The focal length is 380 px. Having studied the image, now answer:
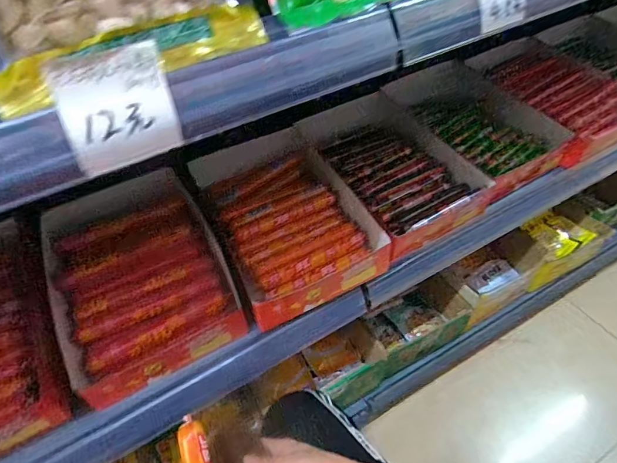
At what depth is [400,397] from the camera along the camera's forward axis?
87.0 centimetres

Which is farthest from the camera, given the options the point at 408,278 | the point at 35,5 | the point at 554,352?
the point at 554,352

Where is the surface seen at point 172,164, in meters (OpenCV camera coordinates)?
(-0.207, -0.102, 0.569)

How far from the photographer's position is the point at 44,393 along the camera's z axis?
425 mm

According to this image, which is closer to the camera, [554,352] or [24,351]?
[24,351]

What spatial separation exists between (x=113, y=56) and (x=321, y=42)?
13.8 centimetres

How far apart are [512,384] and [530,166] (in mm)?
988

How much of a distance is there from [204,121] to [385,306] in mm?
721

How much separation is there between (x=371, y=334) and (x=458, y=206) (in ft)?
1.223

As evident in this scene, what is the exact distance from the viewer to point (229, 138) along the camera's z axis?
602 mm

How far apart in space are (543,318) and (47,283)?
1.223 metres

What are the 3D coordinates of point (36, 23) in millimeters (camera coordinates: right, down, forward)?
(-152, -116, 204)

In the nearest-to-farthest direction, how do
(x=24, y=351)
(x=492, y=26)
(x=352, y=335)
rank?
1. (x=492, y=26)
2. (x=24, y=351)
3. (x=352, y=335)

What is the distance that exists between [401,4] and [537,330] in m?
1.178

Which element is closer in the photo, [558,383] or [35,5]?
[35,5]

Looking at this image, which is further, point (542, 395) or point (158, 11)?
point (542, 395)

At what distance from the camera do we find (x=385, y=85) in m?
0.671

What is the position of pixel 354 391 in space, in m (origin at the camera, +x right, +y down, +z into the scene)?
(0.090, 0.319, 0.775)

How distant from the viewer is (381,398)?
2.730ft

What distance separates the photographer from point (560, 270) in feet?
2.945

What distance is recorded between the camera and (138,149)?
0.744ft

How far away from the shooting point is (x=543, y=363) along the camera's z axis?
123.3cm

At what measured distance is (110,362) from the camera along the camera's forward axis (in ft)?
1.432
